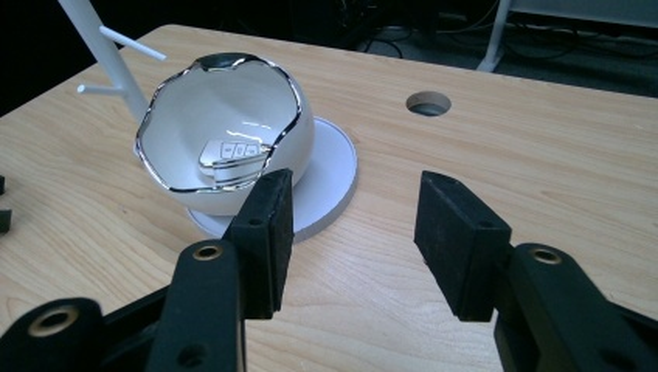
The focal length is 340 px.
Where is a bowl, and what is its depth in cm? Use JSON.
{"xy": [227, 130], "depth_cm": 31.9}
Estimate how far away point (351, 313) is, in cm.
23.5
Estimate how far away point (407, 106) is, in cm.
39.8
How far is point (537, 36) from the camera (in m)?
1.691
